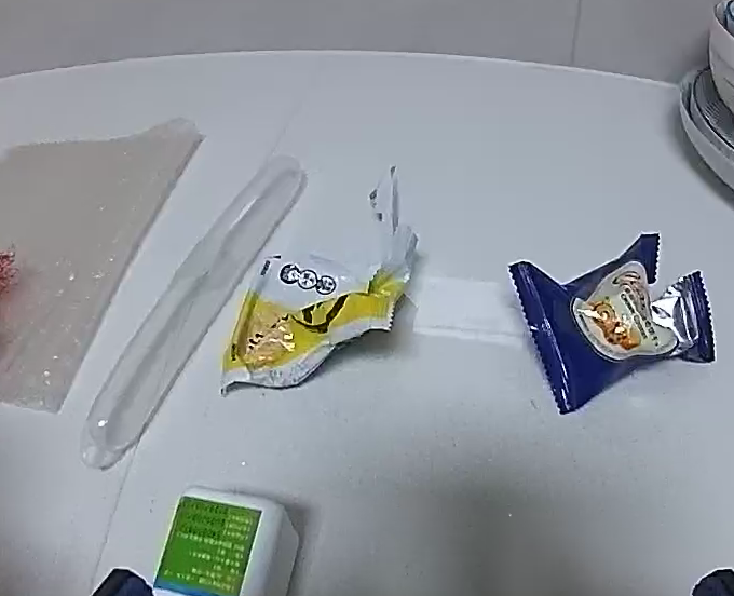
Operator: Given point (x=508, y=311) and point (x=503, y=159), return the one closer to the camera.
Robot: point (x=508, y=311)
Operator: Depth of point (x=585, y=360) from the viewer?
Robot: approximately 27.2 centimeters
Operator: How far is point (x=196, y=531) from me, looking through this camera?
Robot: approximately 21.2 centimeters
Operator: distance from camera to point (x=512, y=13)?
Robot: approximately 45.7 centimeters
Operator: Depth of point (x=49, y=500) from the viewer?
Robot: approximately 26.9 centimeters
Operator: Estimate depth: point (x=303, y=500).
Robot: approximately 26.2 centimeters
